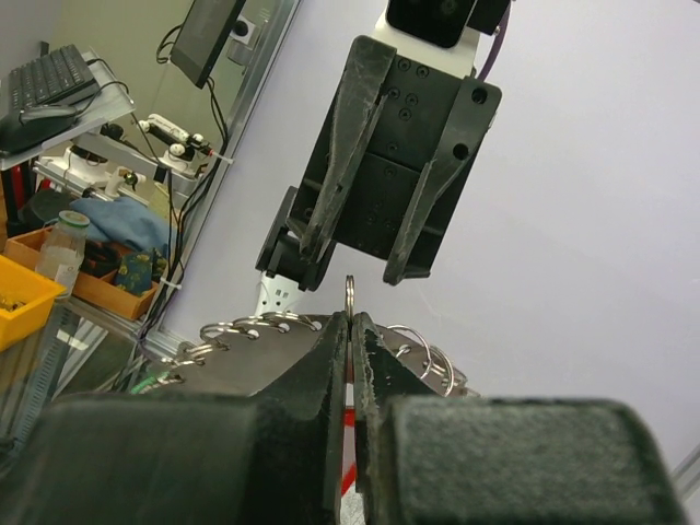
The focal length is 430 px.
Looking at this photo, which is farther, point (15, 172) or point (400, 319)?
point (15, 172)

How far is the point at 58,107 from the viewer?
547 mm

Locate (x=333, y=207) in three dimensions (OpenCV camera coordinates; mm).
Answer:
(-9, -25, 177)

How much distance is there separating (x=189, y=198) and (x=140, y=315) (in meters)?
0.266

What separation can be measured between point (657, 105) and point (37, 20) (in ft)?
8.617

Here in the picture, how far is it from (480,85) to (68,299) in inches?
33.06

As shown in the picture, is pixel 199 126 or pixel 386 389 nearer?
pixel 386 389

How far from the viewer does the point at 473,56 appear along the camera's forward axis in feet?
0.748

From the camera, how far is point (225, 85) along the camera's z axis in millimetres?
718

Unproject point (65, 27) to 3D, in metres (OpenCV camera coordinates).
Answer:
(-1.486, -1.233, 2.180)

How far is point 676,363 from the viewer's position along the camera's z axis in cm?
75.0

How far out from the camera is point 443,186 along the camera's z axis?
0.192 m

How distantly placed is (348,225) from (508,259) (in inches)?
22.80

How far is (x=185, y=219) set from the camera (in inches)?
30.41

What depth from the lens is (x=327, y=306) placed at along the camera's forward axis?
80.5 centimetres

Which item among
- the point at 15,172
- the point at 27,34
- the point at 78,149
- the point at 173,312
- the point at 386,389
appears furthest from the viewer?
the point at 27,34

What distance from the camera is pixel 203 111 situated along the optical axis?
2217 mm
